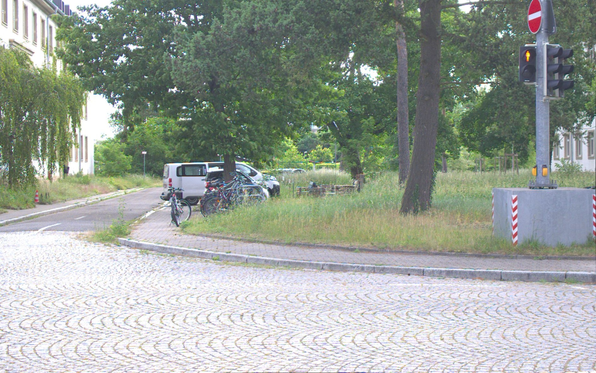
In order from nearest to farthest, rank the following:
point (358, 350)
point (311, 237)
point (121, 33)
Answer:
point (358, 350) → point (311, 237) → point (121, 33)

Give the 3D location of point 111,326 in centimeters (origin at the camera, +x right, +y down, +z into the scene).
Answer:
(-176, 136, 1014)

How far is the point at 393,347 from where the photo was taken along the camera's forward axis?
352 inches

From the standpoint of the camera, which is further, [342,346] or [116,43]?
[116,43]

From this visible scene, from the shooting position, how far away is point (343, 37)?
2561cm

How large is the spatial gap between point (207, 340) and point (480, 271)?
713 cm

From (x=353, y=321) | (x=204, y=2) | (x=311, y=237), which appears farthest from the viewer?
(x=204, y=2)

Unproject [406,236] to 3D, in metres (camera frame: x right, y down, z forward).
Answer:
(2.04, 0.98, 19.54)

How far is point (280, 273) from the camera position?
15876 millimetres

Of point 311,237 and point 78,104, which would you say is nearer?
point 311,237

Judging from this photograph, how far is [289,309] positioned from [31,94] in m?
38.1

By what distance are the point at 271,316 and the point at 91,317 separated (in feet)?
5.90

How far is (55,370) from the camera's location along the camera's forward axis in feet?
26.5

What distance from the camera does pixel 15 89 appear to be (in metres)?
46.7

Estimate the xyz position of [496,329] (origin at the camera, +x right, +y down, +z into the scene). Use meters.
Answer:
(1.86, 1.35, 9.88)

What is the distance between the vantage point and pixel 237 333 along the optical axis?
9.69 m

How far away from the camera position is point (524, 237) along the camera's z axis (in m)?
17.2

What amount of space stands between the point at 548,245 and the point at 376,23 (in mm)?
6491

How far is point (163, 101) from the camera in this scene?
40007 mm

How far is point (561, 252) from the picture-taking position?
17.0 metres

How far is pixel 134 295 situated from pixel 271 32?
901cm

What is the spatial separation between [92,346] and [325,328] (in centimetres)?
220

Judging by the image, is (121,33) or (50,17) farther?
(50,17)
